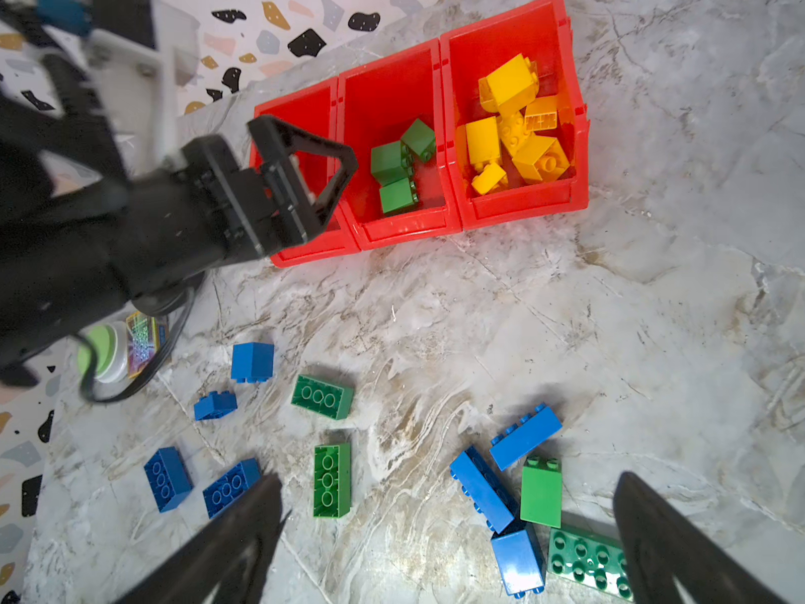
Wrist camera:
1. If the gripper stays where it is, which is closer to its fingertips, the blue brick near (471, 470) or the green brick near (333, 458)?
The blue brick.
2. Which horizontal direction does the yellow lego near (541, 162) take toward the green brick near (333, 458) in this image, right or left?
Left.
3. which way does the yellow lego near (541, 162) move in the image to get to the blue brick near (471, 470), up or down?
Down.
